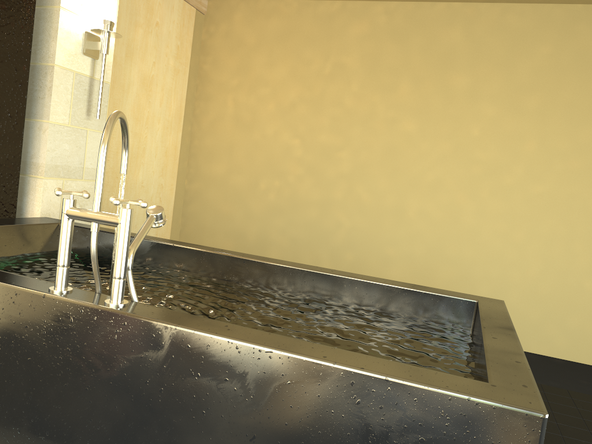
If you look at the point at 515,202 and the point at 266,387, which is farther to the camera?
the point at 515,202

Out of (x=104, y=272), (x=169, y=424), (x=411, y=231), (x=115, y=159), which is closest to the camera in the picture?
(x=169, y=424)

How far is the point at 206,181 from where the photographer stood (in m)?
4.83

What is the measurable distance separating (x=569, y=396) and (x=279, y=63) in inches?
133

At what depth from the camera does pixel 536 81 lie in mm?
3920

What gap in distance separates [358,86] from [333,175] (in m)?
0.78

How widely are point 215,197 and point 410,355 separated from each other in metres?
3.55

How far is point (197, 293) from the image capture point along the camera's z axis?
1.86m

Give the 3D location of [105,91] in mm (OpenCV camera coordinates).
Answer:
(-1186, -763, 3190)

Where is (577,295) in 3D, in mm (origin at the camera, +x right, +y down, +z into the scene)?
(2122, 611, 3867)

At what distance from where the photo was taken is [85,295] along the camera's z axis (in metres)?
1.24

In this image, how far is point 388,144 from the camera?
4.28 meters

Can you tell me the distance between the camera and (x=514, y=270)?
4.00 meters

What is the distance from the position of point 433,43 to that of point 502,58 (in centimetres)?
54

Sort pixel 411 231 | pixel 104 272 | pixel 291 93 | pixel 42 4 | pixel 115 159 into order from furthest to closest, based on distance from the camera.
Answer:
1. pixel 291 93
2. pixel 411 231
3. pixel 115 159
4. pixel 42 4
5. pixel 104 272

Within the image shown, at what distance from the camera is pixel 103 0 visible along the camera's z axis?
2.94m

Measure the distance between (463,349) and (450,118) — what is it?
2.89m

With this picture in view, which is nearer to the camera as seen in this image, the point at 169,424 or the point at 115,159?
the point at 169,424

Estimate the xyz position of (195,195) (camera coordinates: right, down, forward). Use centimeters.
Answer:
(-96, -18, 486)

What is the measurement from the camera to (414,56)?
4.20 metres

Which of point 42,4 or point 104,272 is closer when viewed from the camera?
point 104,272

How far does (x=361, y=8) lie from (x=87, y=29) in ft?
7.61

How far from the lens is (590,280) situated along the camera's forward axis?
384cm
